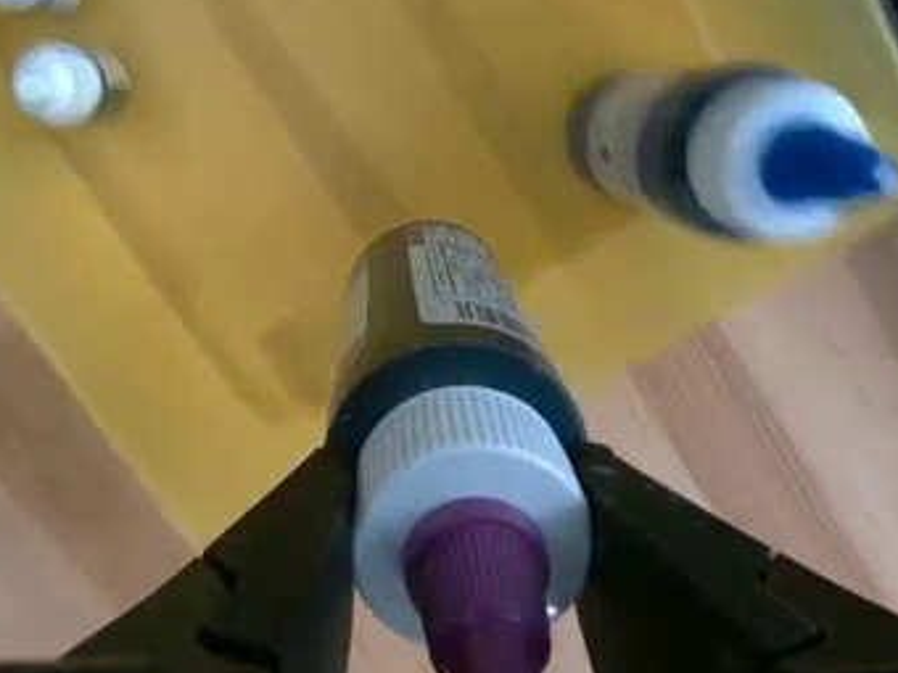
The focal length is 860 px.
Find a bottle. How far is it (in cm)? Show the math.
Pixel: (732, 146)
Opposite edges: (738, 67), (738, 238)
Apparent size = 238 - 67 = 171 px
Actual size: about 3.2 cm
Depth = focal length * actual size / apparent size = 860 * 3.2 / 171 = 16.1 cm
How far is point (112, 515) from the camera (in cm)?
28.3
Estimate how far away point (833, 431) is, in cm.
27.2
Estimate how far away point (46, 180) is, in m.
0.235
